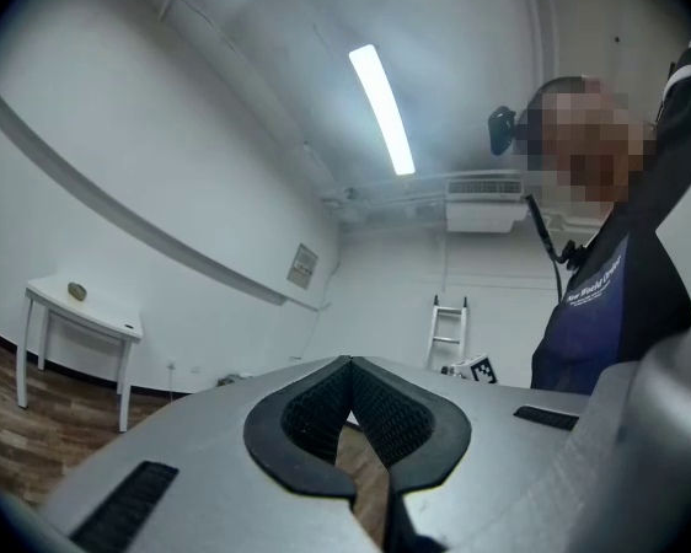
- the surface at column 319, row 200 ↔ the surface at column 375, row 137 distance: 1.40 m
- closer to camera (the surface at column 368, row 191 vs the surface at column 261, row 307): The surface at column 261, row 307
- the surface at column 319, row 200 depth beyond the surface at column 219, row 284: 1.10 m
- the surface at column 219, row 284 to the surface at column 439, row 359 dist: 2.75 m
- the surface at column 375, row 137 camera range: 1.87 m
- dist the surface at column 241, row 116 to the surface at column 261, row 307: 2.41 m
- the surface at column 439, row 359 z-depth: 2.09 m
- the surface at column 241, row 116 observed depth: 1.57 m
